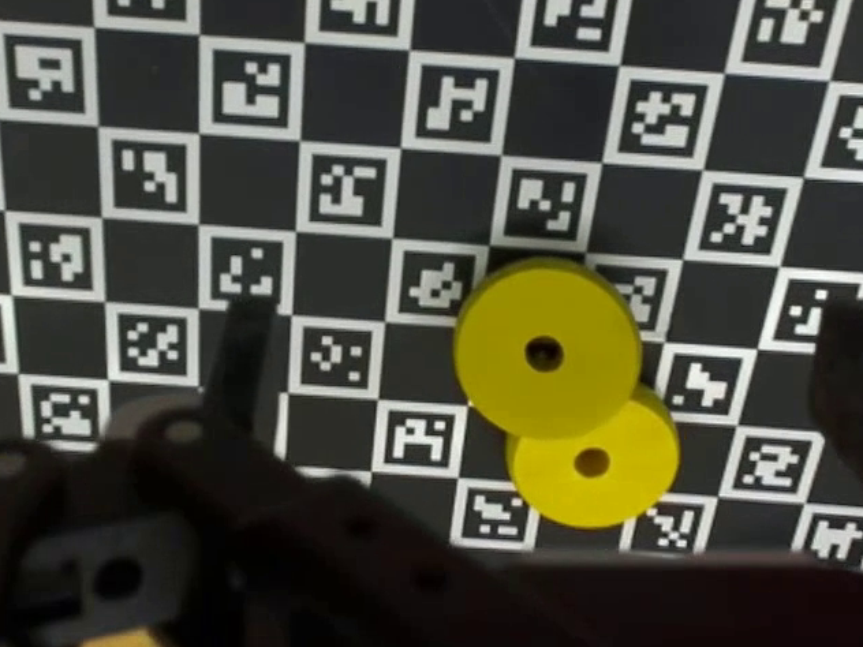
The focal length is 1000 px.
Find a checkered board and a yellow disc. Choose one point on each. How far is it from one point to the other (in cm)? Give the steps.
Checkered board: at (322, 26), depth ≈ 18.9 cm
Yellow disc: at (548, 343), depth ≈ 21.5 cm
Offset across the image ≈ 7.9 cm
Depth offset = 21.5 - 18.9 = 2.6 cm
Total distance = √(offset across the image² + depth offset²) = √(7.9² + 2.6²) = 8.3 cm
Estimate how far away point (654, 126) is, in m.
0.195
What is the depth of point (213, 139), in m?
0.199
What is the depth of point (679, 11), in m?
0.186
